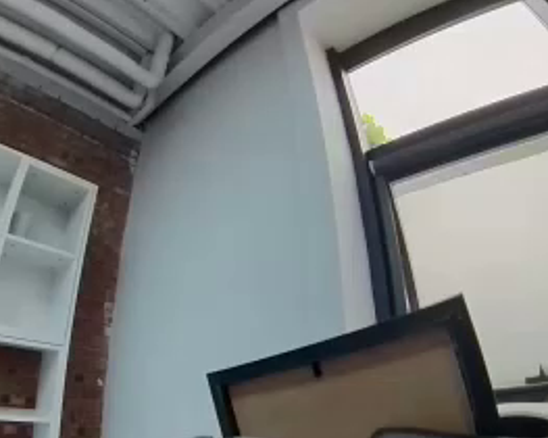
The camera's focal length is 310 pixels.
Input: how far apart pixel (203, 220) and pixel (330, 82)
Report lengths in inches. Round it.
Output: It's about 30 inches.
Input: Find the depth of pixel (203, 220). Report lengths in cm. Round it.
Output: Close to 118 centimeters.
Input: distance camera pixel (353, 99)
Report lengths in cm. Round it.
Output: 133 centimeters.
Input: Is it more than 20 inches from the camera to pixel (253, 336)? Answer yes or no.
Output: yes
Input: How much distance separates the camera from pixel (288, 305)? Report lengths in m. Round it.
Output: The depth is 0.83 meters.
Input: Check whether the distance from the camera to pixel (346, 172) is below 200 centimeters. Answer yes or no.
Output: yes
